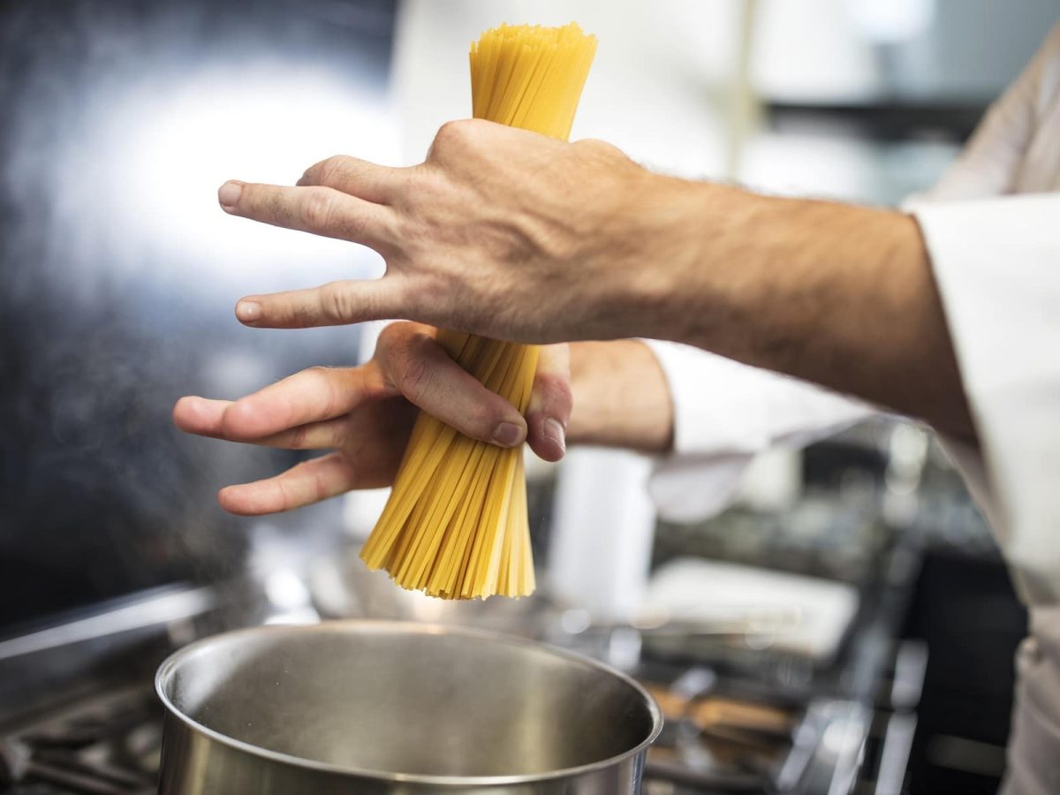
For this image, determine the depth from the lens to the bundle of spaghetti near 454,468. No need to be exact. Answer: 75 cm
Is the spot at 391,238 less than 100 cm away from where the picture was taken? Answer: Yes
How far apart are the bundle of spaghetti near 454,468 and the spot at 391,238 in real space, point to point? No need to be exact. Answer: 12 cm
